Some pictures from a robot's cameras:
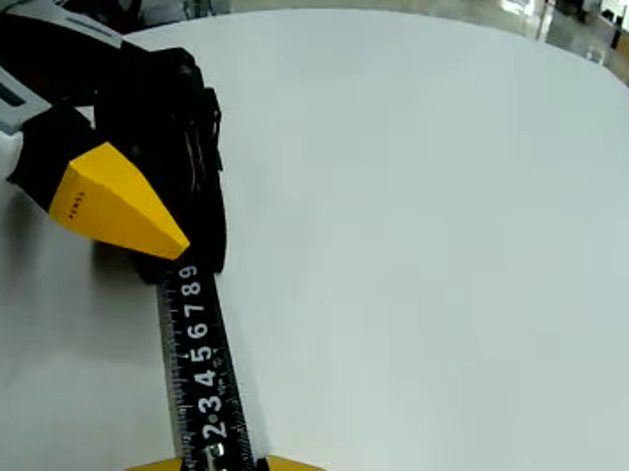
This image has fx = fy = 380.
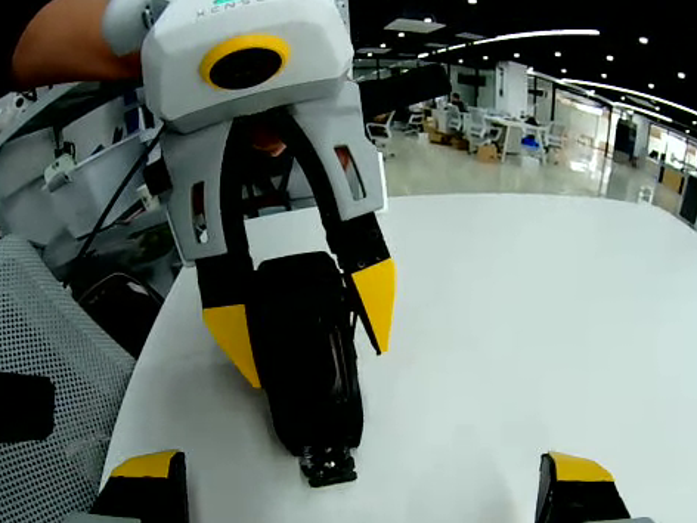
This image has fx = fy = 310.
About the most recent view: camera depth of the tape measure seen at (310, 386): 12.5 centimetres
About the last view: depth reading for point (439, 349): 20.4 centimetres
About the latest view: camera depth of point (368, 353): 20.7 centimetres
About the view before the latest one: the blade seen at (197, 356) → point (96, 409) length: 5.5 centimetres
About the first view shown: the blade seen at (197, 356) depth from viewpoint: 11.8 centimetres
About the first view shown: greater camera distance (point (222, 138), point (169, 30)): point (169, 30)
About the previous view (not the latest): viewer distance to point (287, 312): 16.1 centimetres
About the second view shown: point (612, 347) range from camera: 18.0 centimetres
